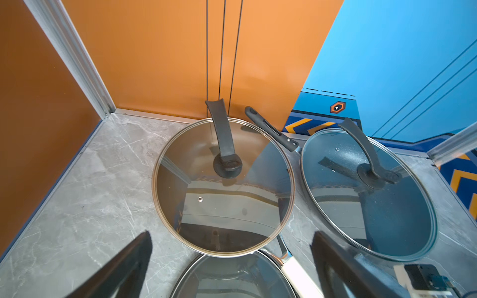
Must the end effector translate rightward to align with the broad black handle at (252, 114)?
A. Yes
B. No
A
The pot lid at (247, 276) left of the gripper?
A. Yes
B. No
B
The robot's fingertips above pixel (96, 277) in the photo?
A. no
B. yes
B
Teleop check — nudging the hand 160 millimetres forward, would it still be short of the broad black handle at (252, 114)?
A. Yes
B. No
A
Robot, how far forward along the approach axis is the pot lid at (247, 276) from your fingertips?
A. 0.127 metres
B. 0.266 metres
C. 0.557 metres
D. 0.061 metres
A
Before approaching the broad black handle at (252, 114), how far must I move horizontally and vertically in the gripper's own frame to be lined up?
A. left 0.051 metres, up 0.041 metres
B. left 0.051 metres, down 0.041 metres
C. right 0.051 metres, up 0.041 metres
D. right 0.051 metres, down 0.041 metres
D
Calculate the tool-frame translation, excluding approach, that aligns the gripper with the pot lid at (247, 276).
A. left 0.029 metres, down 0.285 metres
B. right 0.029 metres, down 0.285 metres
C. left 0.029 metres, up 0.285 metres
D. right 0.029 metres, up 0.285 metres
B
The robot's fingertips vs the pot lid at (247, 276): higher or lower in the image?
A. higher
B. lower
A
